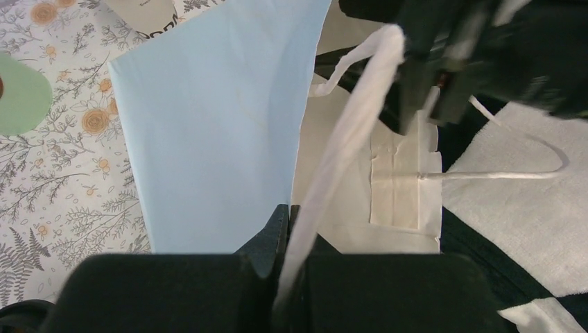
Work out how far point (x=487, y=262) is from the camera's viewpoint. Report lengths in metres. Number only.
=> 0.299
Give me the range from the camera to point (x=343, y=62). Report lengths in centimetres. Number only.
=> 16.5
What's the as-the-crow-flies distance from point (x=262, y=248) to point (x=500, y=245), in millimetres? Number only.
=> 282
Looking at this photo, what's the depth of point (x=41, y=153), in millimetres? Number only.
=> 420
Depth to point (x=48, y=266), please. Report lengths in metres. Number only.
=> 0.393
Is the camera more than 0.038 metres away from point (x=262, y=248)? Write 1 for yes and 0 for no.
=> 1
